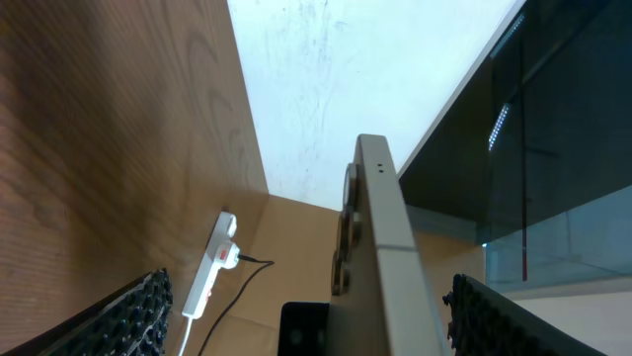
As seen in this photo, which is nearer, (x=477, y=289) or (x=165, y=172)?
(x=477, y=289)

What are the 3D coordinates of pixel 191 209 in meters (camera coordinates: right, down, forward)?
(-0.207, 0.049, 0.520)

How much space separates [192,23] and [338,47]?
8.28 inches

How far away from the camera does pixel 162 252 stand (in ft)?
1.496

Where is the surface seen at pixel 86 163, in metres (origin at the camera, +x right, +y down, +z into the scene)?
(-0.200, -0.013, 0.274)

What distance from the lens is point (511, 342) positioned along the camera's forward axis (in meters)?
0.069

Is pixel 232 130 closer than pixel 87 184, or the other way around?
pixel 87 184

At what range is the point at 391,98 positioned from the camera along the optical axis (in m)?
0.561

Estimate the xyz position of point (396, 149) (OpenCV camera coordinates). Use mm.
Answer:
(170, -63, 702)

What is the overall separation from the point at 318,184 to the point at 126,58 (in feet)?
2.369

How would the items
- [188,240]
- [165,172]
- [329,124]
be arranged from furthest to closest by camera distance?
[329,124] > [188,240] > [165,172]

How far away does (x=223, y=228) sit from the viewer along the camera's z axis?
665mm

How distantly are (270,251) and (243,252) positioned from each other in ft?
0.387

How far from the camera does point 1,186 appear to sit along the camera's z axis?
8.19 inches

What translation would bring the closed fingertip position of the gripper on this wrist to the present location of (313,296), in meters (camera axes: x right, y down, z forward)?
(-0.015, 0.346, 0.943)

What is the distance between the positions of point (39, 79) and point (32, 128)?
3.3 cm

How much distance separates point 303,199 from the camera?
3.697 feet

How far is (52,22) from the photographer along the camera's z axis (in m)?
0.213

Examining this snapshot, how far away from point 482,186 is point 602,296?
2.537ft

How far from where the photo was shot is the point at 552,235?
2630 mm

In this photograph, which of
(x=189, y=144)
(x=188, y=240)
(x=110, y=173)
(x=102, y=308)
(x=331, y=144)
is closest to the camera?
(x=102, y=308)

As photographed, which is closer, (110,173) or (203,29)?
(110,173)

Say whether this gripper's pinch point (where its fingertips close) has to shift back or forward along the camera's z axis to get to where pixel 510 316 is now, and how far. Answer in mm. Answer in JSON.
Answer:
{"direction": "back", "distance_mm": 26}

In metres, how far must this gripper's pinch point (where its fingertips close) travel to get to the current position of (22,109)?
0.238

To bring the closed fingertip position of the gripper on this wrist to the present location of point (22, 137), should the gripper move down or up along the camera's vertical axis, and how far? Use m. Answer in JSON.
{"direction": "up", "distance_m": 0.061}

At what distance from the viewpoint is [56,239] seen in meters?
0.263

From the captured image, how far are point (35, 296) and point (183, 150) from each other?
0.765ft
